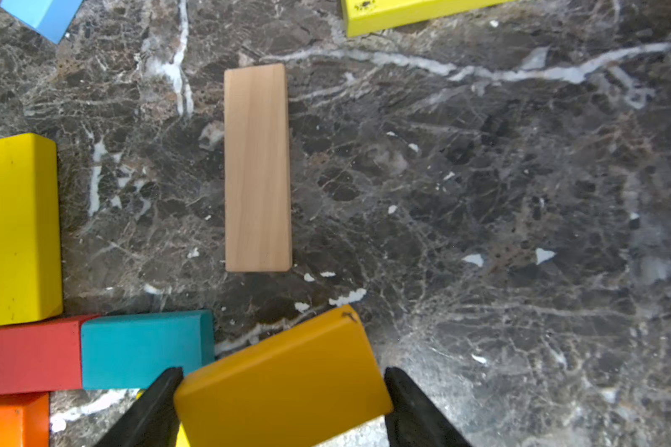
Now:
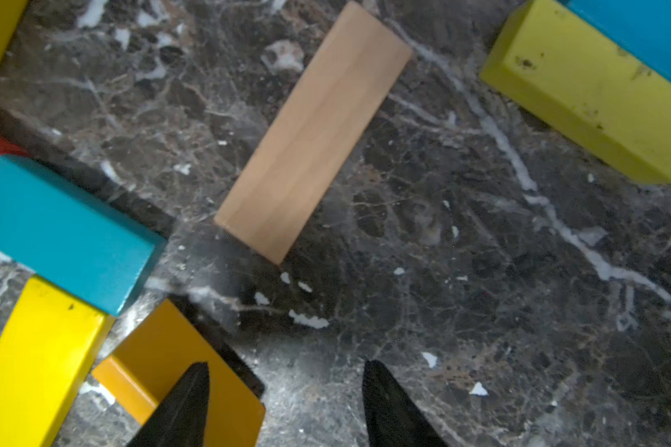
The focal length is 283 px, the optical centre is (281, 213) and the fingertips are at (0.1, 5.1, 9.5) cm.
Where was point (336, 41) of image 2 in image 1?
[231, 100]
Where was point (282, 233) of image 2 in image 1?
[276, 245]
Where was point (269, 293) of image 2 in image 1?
[305, 298]
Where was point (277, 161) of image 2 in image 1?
[242, 200]
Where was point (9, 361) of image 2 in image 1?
out of view
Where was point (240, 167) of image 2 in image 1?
[225, 224]
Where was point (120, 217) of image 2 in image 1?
[170, 314]
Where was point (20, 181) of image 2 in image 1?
[101, 333]
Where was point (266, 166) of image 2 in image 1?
[237, 209]
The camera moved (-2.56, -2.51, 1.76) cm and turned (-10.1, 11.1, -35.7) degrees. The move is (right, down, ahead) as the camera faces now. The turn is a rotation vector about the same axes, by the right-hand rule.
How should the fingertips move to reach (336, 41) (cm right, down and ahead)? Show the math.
Match in image 1: (231, 100)
Lens distortion: small
Without the rotation = (231, 100) rotated by (10.1, -11.1, 35.7) degrees = (271, 8)
Shift in x = 271 - 336 = -65 px
Pixels from centre = 271 - 281 = -10 px
Depth = (focal length * move right - pixels from centre * move ahead) / shift = (283 * (-2.56) - (-10) * 1.76) / (-65) = (-724.48 - (-17.6)) / (-65) = -706.88 / (-65) = 10.9 cm
Right of the camera ≈ 2.1 cm
Down from the camera ≈ -6.2 cm
From the fingertips = (right, down, depth) - fingertips = (2.1, -6.2, 10.9) - (0.1, 5.1, 9.5) = (2.0, -11.3, 1.4) cm
Would closing now pinch that exact spot? no
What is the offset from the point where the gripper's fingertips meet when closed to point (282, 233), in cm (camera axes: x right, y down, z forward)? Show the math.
Match in image 1: (276, 245)
Lens distortion: small
Without the rotation = (276, 245) rotated by (10.1, -11.1, 35.7) degrees = (221, 172)
Shift in x = 221 - 282 = -61 px
Pixels from centre = 221 - 281 = -60 px
Depth = (focal length * move right - pixels from centre * move ahead) / shift = (283 * (-2.56) - (-60) * 1.76) / (-61) = (-724.48 - (-105.6)) / (-61) = -618.88 / (-61) = 10.1 cm
Right of the camera = (x - centre x) * depth / focal length = (282 - 281) * 10.1 / 283 = 0.0 cm
Down from the camera = (y - centre y) * depth / focal length = (233 - 213) * 10.1 / 283 = 0.7 cm
From the fingertips = (right, down, depth) - fingertips = (0.0, 0.7, 10.1) - (0.1, 5.1, 9.5) = (-0.1, -4.4, 0.6) cm
Would closing now pinch that exact spot? no
